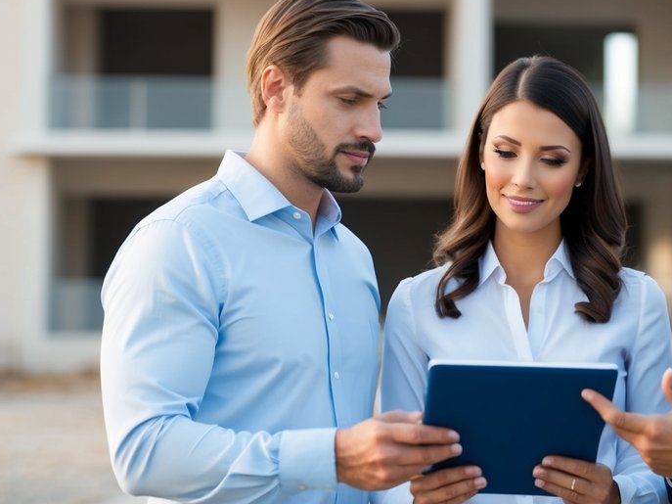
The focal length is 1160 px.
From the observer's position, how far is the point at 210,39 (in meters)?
27.7

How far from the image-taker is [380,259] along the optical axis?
27370 mm

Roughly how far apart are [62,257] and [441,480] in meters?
22.3

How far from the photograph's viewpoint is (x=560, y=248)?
3184 mm

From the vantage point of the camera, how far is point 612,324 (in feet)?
9.91

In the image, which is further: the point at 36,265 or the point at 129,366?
the point at 36,265

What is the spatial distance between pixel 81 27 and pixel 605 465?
22063mm

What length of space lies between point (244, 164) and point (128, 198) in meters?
23.9

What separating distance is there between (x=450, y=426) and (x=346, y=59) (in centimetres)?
106

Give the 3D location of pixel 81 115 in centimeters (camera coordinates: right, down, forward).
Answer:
(-462, -249, 2163)

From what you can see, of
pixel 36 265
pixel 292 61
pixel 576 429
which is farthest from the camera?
pixel 36 265

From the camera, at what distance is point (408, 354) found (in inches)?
124

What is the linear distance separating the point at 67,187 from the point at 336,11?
2050 cm

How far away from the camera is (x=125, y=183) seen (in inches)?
889

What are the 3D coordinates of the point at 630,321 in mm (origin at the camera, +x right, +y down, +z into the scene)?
(782, 186, 3030)

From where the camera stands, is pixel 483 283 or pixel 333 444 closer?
pixel 333 444

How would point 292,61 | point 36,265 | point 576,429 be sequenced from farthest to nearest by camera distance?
point 36,265 → point 292,61 → point 576,429

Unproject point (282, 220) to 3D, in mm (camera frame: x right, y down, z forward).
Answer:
(-141, -83, 3094)

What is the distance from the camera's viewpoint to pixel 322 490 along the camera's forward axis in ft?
9.35

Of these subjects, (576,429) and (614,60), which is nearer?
(576,429)

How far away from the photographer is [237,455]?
8.68ft

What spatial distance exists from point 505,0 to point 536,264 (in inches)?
795

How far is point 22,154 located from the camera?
21468 millimetres
